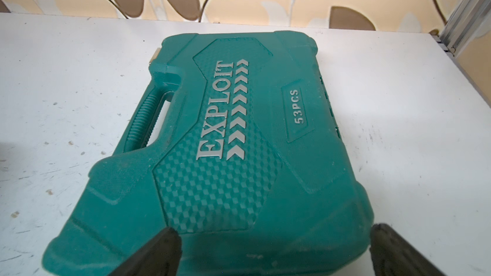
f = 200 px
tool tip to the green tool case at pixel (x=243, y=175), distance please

roughly 51 mm

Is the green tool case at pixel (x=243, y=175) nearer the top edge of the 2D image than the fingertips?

yes

